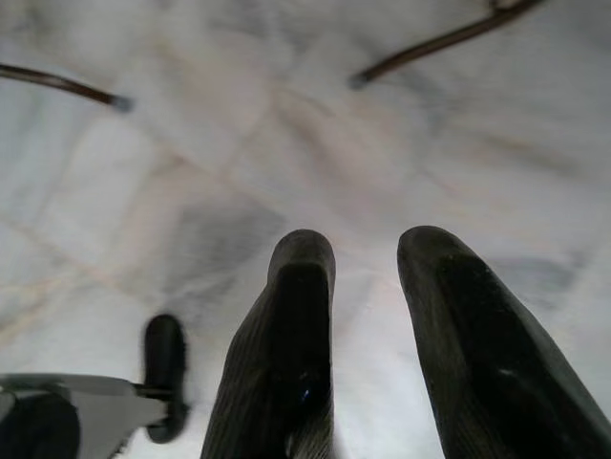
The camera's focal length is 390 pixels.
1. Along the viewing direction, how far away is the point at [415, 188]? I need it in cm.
Approximately 66.9 centimeters.
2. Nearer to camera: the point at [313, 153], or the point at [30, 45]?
The point at [313, 153].
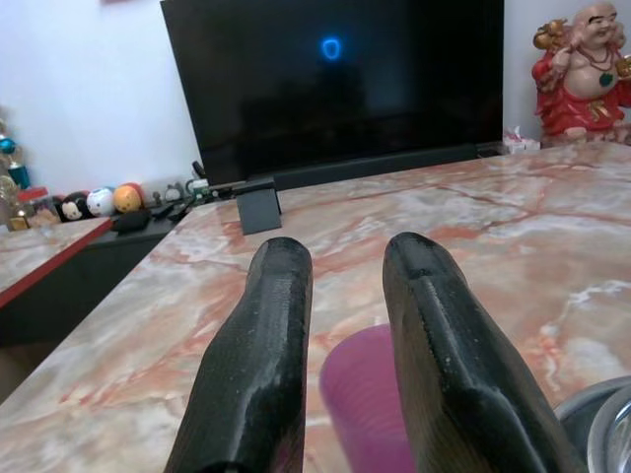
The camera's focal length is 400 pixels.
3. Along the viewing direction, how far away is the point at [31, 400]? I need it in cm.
Approximately 34.8 centimeters.
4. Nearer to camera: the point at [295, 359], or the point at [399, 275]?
The point at [295, 359].
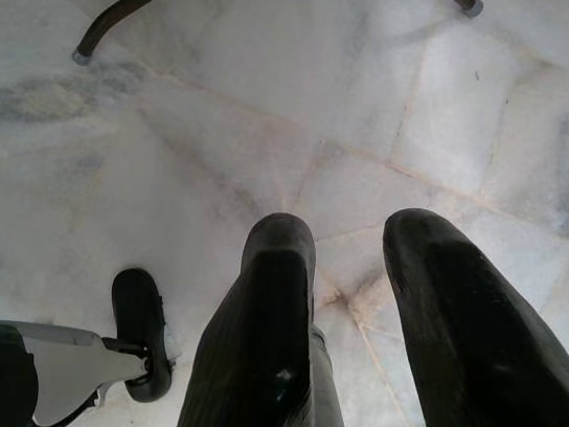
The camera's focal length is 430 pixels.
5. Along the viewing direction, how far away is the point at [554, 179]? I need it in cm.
Approximately 64.2 centimeters.
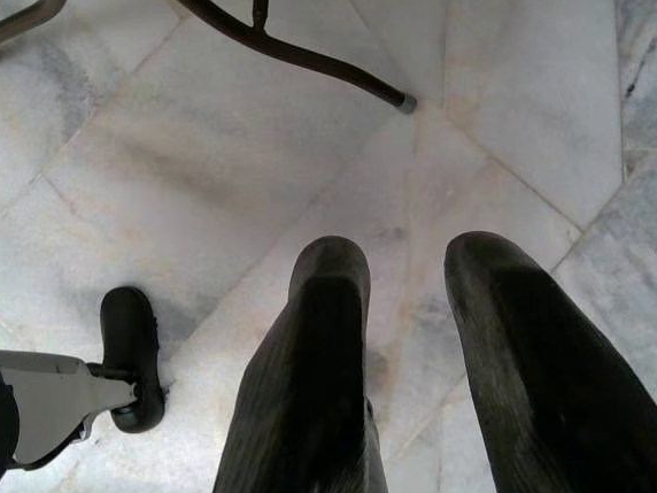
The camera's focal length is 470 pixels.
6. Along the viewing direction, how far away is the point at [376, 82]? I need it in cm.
Approximately 58.9 centimeters.
